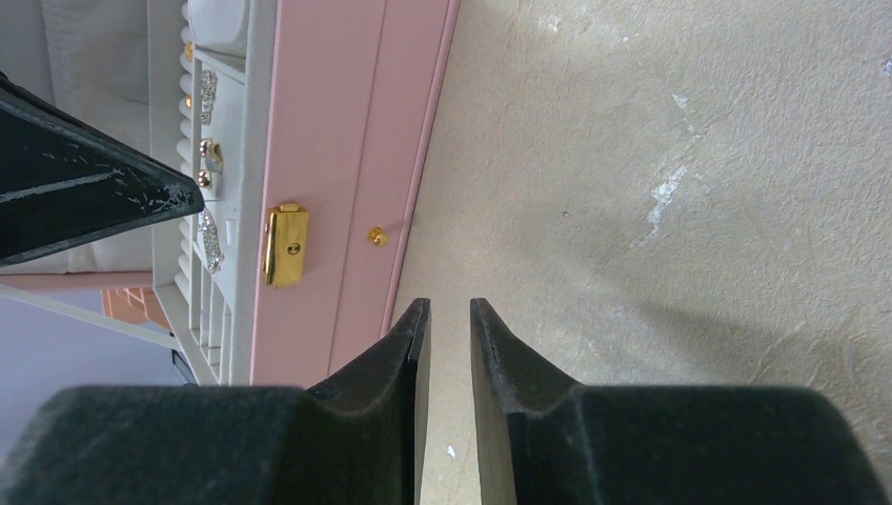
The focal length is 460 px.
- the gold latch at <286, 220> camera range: 18 centimeters
